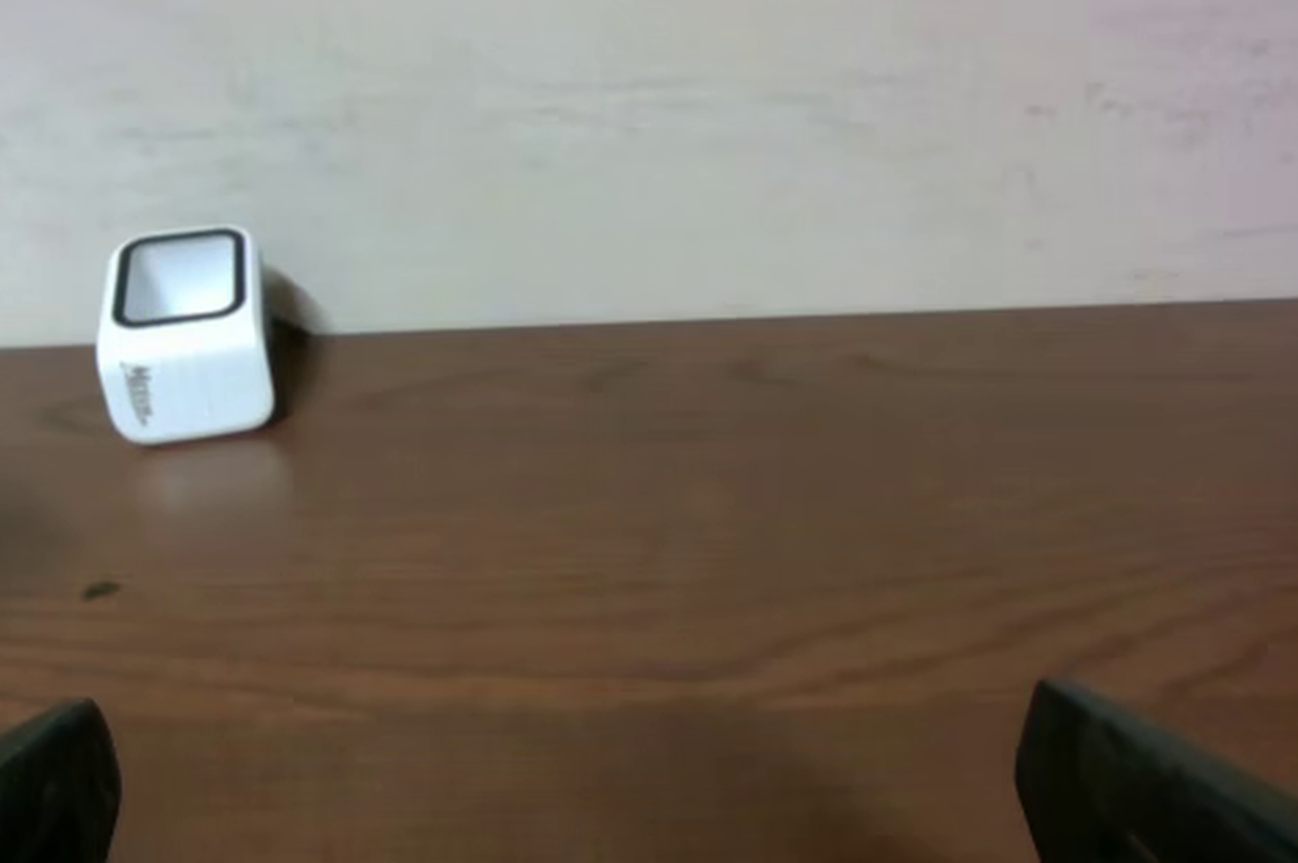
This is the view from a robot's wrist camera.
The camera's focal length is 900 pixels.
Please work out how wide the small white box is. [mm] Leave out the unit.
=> 86
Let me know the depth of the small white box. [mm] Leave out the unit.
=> 475
